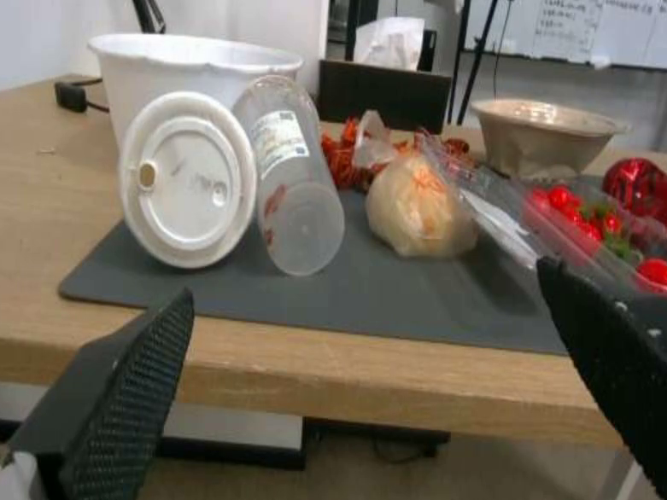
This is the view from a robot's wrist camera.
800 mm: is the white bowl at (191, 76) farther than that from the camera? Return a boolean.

False

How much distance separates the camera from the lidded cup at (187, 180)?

25.3 cm.

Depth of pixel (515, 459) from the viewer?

118.6 cm.

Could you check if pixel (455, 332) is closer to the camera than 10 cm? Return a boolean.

False

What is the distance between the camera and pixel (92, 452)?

7.0 cm.

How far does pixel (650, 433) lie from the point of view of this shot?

7.8 cm.

